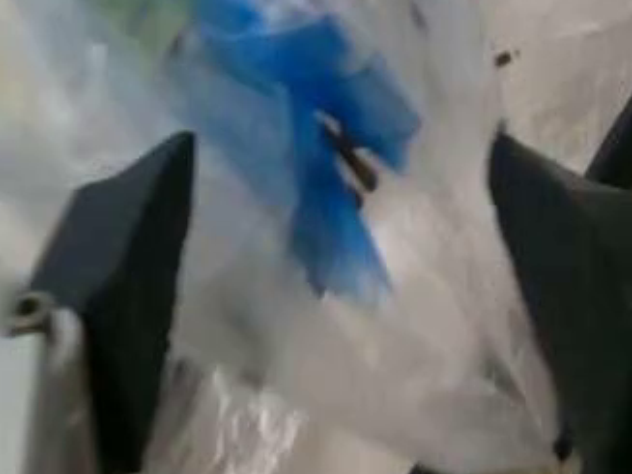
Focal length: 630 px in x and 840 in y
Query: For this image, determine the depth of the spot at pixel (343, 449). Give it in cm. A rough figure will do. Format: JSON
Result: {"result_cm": 39}
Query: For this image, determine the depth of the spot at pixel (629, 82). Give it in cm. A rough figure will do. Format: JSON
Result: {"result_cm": 48}
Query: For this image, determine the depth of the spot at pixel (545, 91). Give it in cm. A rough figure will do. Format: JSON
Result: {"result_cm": 42}
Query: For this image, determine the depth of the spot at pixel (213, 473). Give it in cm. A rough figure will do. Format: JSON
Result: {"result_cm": 28}
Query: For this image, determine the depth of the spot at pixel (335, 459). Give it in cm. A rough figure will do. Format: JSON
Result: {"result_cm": 38}
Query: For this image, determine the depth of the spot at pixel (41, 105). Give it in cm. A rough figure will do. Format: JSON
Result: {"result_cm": 21}
